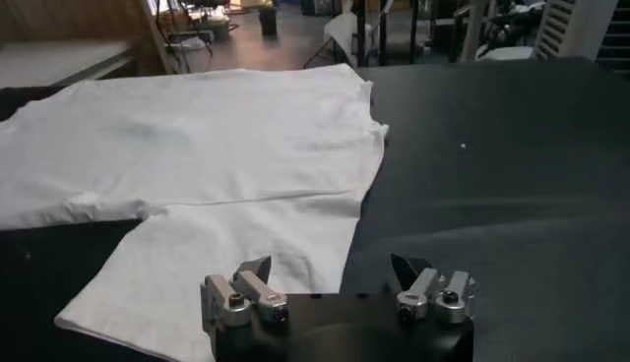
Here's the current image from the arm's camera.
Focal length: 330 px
Out of the sleeve at (227,256) and point (447,53), the one further from the camera is point (447,53).
The extra depth of point (319,41) over point (553,51) is 3174 mm.
Measured from the camera, the closer of point (1,235) and point (546,33) is point (1,235).
The estimated depth of point (384,182) from the camera is 328 mm.
Between the sleeve at (227,256) and point (447,53), the distance is 3690 mm.
The distance of point (546,33) from point (319,41) is about 3471 mm.
